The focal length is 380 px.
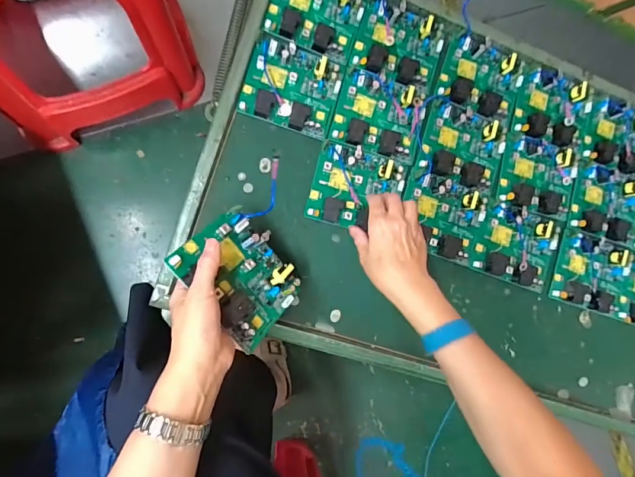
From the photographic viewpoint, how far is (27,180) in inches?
31.58

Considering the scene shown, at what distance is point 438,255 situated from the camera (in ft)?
1.874

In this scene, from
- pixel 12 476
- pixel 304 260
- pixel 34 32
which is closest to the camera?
pixel 304 260

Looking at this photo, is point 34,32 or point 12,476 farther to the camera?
point 34,32

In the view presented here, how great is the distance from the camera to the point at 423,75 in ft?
1.891

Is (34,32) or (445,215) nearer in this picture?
(445,215)

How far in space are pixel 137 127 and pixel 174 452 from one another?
0.733 metres

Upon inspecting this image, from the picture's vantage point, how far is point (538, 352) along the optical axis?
23.73 inches

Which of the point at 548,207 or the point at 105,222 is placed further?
the point at 105,222

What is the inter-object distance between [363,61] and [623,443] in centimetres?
117.9

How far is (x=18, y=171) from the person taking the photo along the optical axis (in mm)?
794

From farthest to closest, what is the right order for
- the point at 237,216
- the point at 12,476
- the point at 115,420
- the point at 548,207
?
the point at 12,476
the point at 548,207
the point at 237,216
the point at 115,420

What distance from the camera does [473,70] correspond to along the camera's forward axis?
597 mm

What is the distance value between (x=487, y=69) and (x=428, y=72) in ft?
0.323

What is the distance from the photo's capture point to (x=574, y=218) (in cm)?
61.0

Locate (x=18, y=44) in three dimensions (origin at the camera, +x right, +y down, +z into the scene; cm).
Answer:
(-64.3, -41.7, 81.1)

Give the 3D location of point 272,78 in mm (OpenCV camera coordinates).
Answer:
(-63, -226, 534)

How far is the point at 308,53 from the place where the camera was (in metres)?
0.545

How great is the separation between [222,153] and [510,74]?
46.9cm

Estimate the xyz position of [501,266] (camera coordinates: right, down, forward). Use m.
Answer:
(0.281, 0.043, 0.578)

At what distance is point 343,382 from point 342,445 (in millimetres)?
135

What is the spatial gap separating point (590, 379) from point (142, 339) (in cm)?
67.9

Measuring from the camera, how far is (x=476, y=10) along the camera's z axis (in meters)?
1.012
